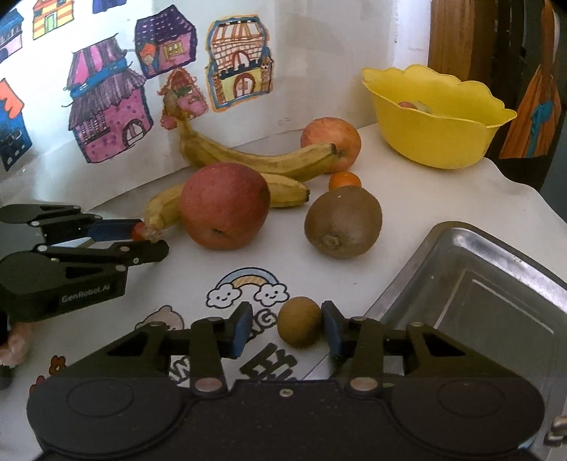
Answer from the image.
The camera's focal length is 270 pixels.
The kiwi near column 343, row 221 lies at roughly 17.3 centimetres from the camera.
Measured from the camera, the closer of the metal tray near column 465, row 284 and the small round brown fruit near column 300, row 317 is the small round brown fruit.
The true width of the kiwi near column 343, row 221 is 5.2 centimetres.
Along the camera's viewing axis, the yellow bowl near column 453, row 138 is 23.6 centimetres out.
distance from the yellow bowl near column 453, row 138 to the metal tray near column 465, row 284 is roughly 16.8 centimetres
